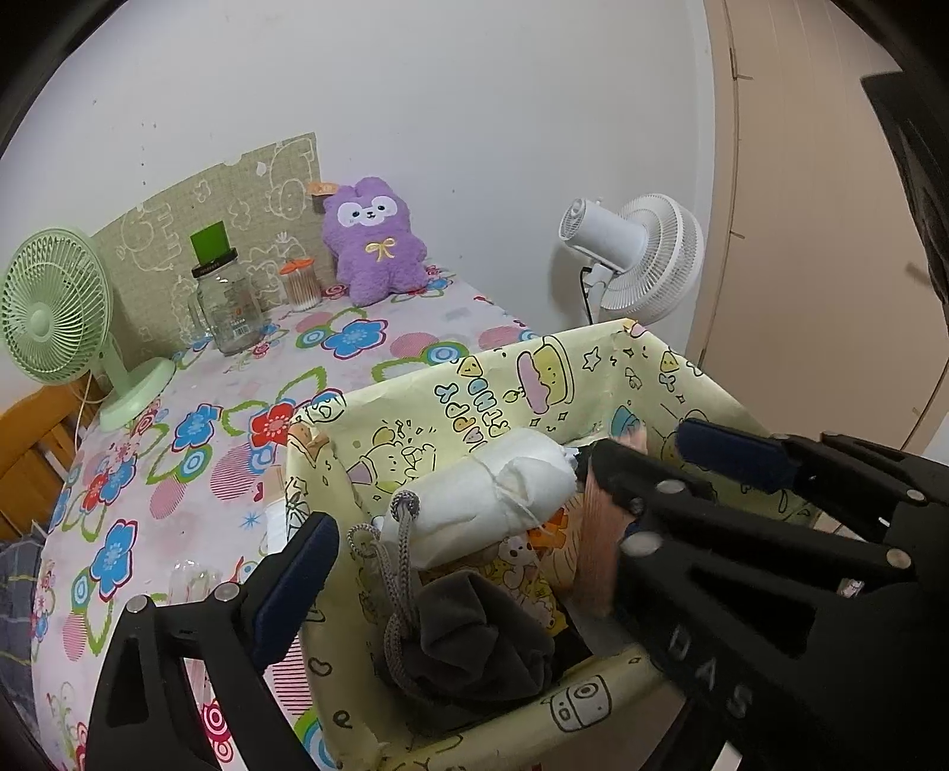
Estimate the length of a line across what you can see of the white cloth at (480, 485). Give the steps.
Real size ~ 3.6 cm
Edge pixels: (468, 456), (502, 539)
Size in pixels = sqrt((502 - 468)**2 + (539 - 456)**2) = 90 px
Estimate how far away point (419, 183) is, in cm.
54.3
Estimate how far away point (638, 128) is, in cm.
62.0
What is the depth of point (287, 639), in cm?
6.8
